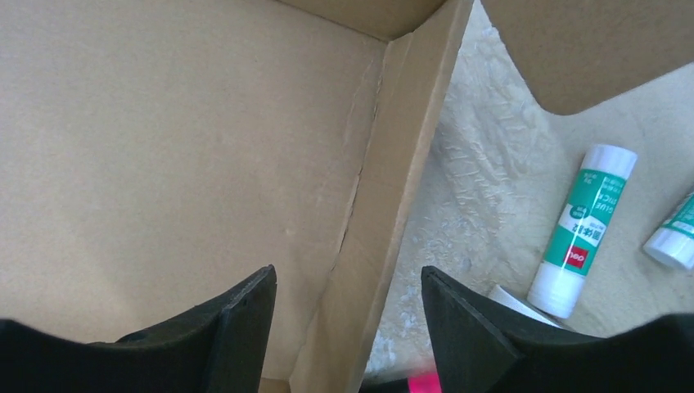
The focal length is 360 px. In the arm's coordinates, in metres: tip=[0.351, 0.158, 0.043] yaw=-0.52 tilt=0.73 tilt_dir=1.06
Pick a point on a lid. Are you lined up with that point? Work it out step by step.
Lid: at (669, 246)
Where the gripper would land if lowered vertically: (349, 264)
Offset right in the image ≈ 0.148 m
Offset up in the image ≈ 0.005 m
Image right, in the arm's axes = (cos(yaw), sin(yaw)) = (cos(-0.52), sin(-0.52)) = (0.868, -0.497)
Image up, in the arm's axes = (-sin(yaw), cos(yaw)) = (0.497, 0.868)
Move = offset right * image right + offset up * image up = 0.148 * (0.868, -0.497) + 0.005 * (0.497, 0.868) = (0.131, -0.069) m
New position = tip + move = (0.351, 0.158) + (0.131, -0.069) = (0.482, 0.089) m
Length of the move = sqrt(0.131^2 + (-0.069)^2) = 0.148 m
Lined up (within 0.02 m)? 0.148 >= 0.02, so no
